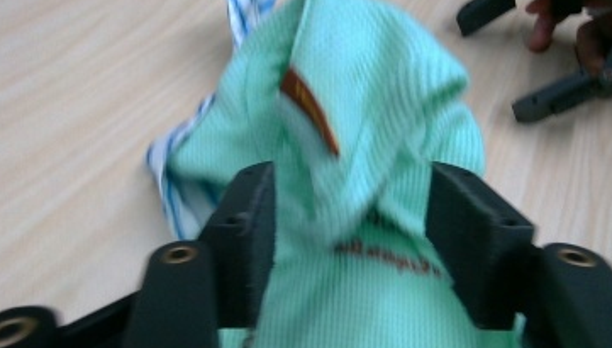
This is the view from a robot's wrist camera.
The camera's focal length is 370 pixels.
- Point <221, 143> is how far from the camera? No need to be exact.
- 0.17 metres
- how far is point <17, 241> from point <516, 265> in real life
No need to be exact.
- 0.18 metres
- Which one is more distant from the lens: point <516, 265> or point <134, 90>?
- point <134, 90>
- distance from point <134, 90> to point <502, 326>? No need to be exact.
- 0.20 metres
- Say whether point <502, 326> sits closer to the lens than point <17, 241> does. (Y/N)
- Y
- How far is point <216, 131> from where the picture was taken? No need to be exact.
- 0.17 metres
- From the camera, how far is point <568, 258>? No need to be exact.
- 0.07 metres
